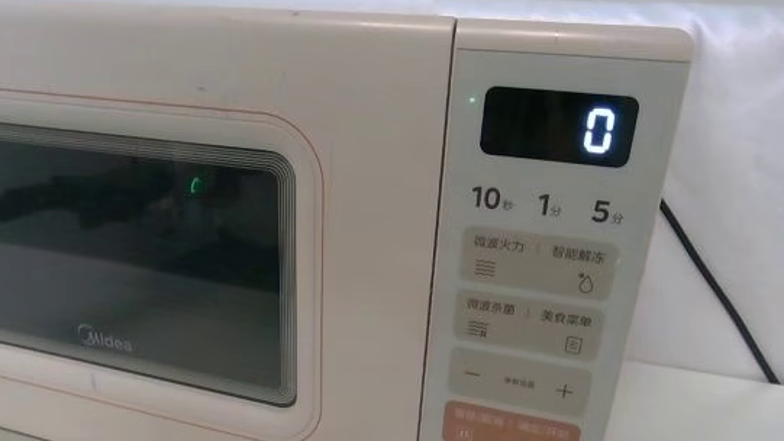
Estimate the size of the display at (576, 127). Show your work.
Physical span ≈ 5.0 cm
Edges: (482, 118), (634, 133)
Apparent span = √((634 - 482)² + (133 - 118)²) = 153 px
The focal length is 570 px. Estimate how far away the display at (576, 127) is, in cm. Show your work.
Depth = focal length · physical span / apparent span = 570 · 5.0 / 153 = 18.6 cm
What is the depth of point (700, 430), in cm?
40.7
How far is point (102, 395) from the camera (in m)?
0.307
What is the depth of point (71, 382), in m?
0.310
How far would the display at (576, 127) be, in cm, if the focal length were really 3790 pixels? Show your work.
Depth = focal length · physical span / apparent span = 3790 · 5.0 / 153 = 123.9 cm
